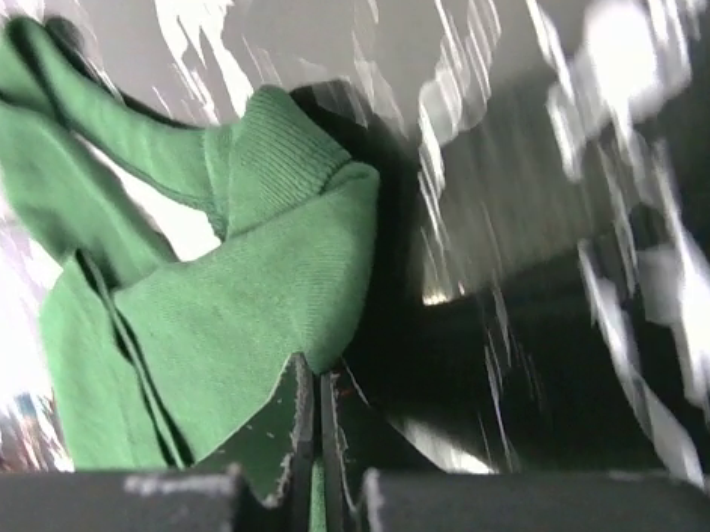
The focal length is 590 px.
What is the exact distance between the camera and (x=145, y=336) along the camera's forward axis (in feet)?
0.732

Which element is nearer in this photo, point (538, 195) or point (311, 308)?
point (538, 195)

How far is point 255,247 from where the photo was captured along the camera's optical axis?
14.5 cm

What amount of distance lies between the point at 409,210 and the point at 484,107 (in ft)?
0.087

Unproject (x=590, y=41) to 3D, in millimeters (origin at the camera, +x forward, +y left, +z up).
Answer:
(89, -35, 33)

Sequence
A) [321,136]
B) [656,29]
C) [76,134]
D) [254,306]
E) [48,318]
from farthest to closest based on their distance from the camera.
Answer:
[48,318], [76,134], [254,306], [321,136], [656,29]

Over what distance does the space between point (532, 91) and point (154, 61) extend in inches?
4.99

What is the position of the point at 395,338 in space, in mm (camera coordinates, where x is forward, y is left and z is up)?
(134, -9, -16)

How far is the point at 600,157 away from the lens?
92mm

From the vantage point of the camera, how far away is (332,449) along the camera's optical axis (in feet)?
0.282

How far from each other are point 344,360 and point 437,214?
51mm

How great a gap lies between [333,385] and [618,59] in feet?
0.241

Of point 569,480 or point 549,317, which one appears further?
point 549,317

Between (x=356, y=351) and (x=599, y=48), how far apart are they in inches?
3.35

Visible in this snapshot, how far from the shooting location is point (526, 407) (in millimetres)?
113

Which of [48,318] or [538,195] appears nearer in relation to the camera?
[538,195]

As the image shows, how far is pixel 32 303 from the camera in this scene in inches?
14.77

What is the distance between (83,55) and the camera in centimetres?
21.5

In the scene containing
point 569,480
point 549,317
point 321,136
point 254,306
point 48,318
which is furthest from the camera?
point 48,318

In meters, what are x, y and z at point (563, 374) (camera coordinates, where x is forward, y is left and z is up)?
(0.106, -0.037, -0.019)

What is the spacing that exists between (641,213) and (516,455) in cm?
5.5

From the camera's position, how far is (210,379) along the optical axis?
7.48 inches

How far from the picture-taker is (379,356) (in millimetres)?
140
